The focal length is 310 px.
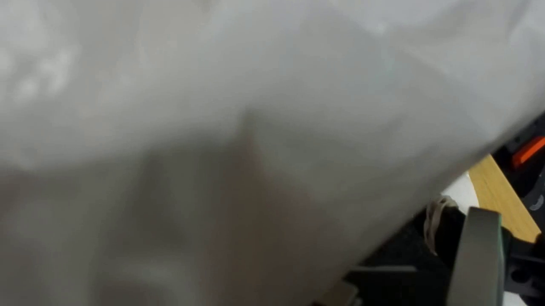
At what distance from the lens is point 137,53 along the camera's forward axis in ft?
0.513

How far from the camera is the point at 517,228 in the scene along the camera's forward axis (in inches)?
8.49

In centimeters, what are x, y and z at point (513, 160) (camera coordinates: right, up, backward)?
(21.8, -0.5, -28.5)

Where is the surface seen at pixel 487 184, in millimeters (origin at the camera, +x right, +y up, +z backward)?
(141, -20, -206)

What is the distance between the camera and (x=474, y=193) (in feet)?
0.670

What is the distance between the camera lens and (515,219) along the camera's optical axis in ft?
0.704

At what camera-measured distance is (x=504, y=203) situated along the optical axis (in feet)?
0.692

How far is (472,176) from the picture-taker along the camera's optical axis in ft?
0.669

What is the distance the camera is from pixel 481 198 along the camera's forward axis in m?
0.207

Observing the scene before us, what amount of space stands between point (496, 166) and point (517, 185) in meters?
0.091

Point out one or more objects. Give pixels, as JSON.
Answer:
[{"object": "blurred bag", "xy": [263, 72]}]

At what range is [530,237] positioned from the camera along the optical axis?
0.716 ft
